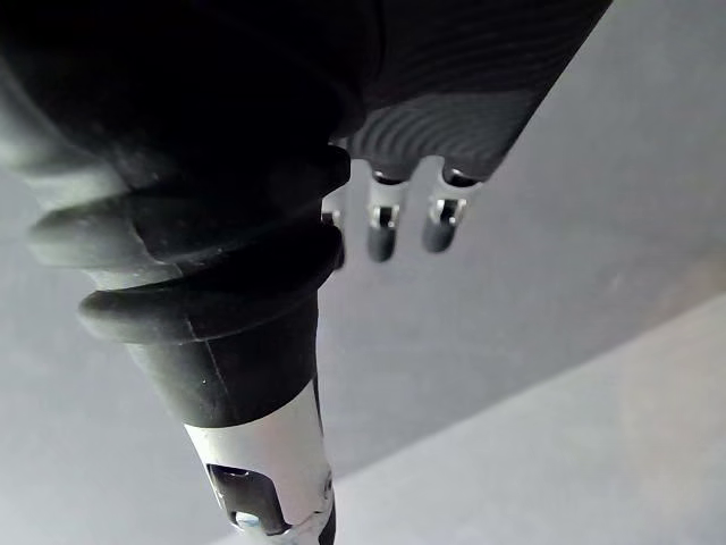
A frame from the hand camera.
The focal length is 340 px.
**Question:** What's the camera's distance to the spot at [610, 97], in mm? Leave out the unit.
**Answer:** 523

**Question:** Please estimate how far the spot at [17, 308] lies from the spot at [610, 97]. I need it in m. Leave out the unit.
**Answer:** 0.933

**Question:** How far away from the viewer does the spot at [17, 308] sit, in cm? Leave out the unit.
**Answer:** 48.2

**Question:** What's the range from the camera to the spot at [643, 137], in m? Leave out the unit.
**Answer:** 0.566

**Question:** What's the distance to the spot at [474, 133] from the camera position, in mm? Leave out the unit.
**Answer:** 83

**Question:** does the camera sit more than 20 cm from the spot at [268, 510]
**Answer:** No.

